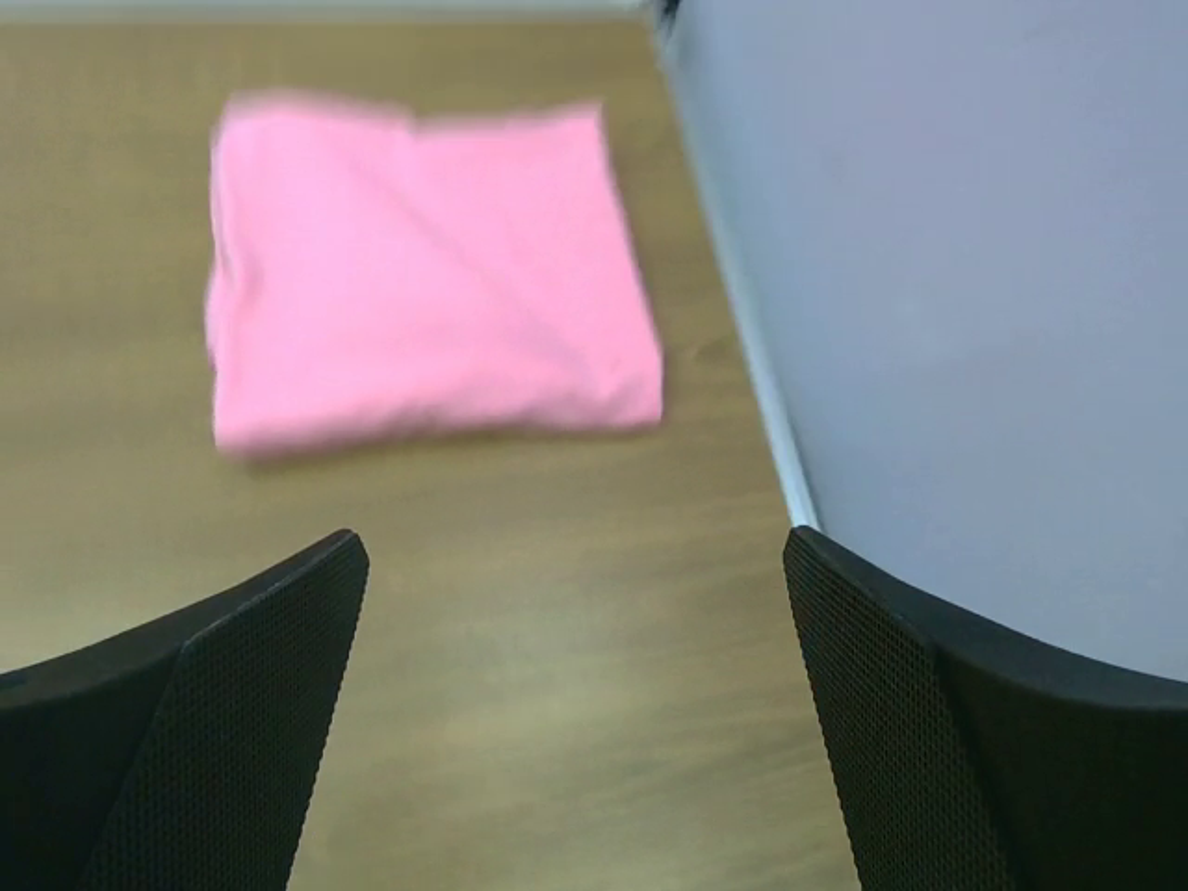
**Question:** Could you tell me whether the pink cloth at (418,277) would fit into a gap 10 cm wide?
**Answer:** No

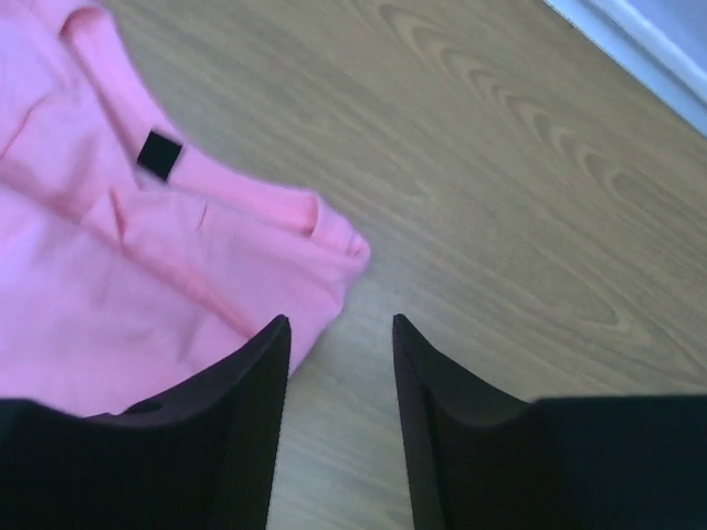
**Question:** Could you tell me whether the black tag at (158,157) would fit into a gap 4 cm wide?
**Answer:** Yes

